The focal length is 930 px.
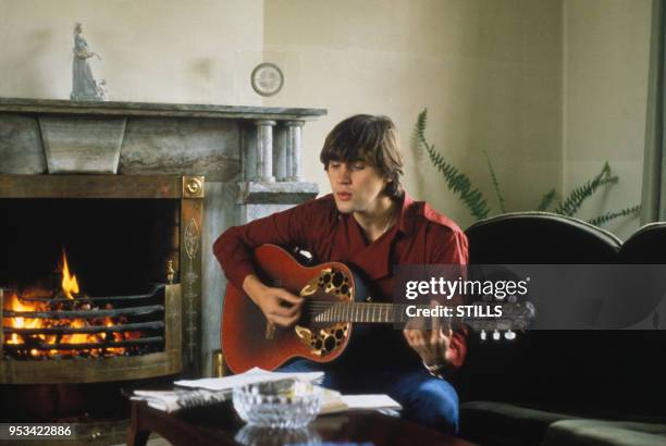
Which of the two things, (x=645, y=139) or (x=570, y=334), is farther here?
(x=645, y=139)

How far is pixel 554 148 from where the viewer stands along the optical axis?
4.40 m

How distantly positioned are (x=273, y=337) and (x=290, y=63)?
1.65 meters

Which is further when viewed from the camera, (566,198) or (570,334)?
(566,198)

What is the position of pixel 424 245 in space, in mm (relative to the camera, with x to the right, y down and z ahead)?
(235, 57, 2383)

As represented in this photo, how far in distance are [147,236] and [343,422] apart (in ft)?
6.31

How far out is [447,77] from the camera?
4203 millimetres

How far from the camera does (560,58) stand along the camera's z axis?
14.5 feet

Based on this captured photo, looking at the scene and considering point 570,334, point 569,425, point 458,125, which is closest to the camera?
point 569,425

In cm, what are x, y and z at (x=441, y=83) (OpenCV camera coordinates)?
(49, -63, 418)

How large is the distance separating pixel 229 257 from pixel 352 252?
461 millimetres

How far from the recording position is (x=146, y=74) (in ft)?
11.5

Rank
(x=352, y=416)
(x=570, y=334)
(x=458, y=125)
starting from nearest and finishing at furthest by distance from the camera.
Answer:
(x=352, y=416), (x=570, y=334), (x=458, y=125)

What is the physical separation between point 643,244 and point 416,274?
623 millimetres

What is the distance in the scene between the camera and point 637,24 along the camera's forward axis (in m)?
4.04

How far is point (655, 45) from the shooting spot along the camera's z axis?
3807mm

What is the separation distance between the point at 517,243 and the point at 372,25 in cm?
165

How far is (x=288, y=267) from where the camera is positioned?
103 inches

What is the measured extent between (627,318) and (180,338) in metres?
1.61

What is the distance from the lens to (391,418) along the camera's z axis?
6.05 feet

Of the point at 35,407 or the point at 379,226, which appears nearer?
the point at 379,226

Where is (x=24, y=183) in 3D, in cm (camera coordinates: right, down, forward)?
(-106, -14, 321)

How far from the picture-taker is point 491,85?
4.30m
